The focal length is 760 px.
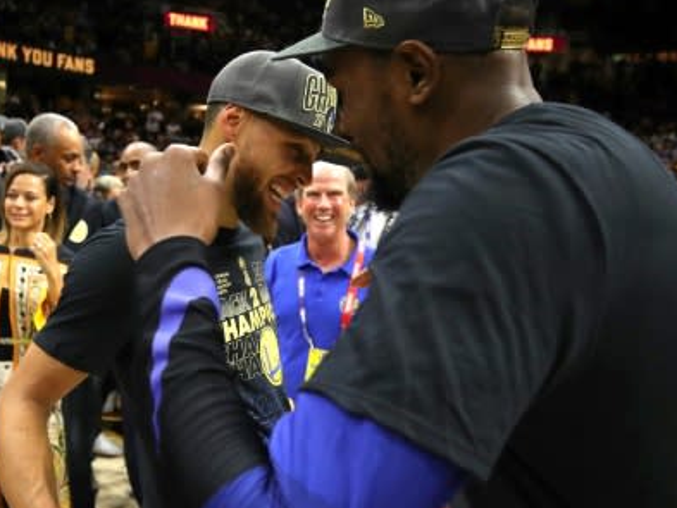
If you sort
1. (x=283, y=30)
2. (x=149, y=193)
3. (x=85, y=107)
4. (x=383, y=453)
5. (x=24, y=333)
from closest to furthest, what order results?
(x=383, y=453), (x=149, y=193), (x=24, y=333), (x=85, y=107), (x=283, y=30)

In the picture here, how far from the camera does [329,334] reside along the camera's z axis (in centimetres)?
367

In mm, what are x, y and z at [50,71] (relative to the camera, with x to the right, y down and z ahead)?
(-9567, -6032, 25143)

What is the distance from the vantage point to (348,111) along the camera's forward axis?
1.15 metres

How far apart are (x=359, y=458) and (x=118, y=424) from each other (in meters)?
5.82

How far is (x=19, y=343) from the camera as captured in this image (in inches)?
128

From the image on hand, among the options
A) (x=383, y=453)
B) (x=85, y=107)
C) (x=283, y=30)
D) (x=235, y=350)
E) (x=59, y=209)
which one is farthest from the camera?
(x=283, y=30)

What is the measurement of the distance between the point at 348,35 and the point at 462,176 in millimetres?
386

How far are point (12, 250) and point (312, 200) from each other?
1419 mm

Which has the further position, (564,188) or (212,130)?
(212,130)

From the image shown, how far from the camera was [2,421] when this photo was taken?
5.45ft

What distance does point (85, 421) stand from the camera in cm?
363

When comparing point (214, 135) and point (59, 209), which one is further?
point (59, 209)

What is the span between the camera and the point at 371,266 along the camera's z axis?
812 millimetres

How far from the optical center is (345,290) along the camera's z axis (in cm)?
376

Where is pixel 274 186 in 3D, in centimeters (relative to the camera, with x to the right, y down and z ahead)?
(-17, -17, 200)

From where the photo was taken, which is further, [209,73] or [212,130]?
[209,73]

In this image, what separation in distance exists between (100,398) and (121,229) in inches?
91.7

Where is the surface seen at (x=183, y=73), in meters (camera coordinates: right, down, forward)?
(-5.58, -6.41, 27.43)

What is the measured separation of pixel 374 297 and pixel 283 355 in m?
2.90

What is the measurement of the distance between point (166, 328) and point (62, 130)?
366cm

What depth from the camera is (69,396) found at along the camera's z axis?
356 cm

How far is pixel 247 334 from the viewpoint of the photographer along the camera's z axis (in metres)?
2.00
